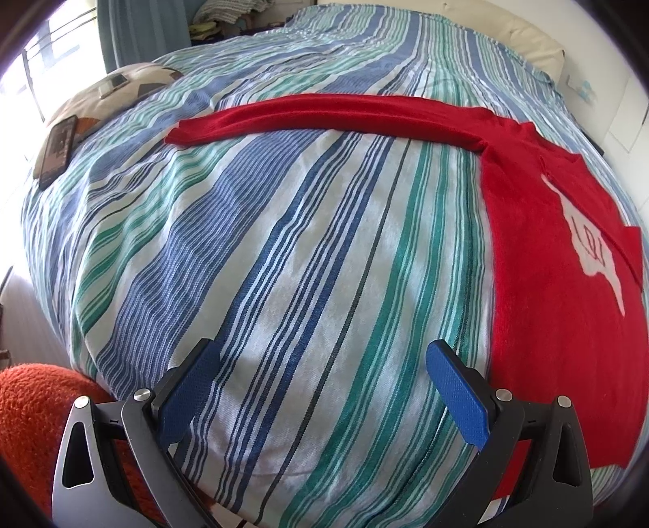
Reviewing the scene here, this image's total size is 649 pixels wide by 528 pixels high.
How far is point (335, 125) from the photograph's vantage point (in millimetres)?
198

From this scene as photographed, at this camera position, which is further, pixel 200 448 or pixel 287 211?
pixel 287 211

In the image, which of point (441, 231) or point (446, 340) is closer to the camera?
point (446, 340)

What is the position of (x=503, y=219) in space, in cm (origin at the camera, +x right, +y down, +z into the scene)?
(14.3, -4.0, 15.5)

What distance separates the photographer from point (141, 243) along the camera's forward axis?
0.134 m

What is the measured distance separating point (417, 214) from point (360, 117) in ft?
0.385

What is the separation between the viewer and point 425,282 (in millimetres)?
128

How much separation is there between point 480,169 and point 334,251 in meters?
0.177

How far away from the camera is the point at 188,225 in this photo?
142 millimetres

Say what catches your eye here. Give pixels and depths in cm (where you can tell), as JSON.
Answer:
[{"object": "phone", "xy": [57, 150]}, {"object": "striped bedspread", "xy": [284, 252], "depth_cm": 13.4}]

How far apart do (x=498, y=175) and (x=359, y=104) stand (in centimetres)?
15.8

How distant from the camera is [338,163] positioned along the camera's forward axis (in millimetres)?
174

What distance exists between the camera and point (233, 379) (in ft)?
0.336

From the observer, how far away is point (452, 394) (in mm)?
77

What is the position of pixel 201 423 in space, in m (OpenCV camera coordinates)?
(-0.057, 0.072, 0.093)

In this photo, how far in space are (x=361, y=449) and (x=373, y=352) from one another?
0.154 feet

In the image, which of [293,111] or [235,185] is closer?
[235,185]

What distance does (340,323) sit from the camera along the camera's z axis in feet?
0.382
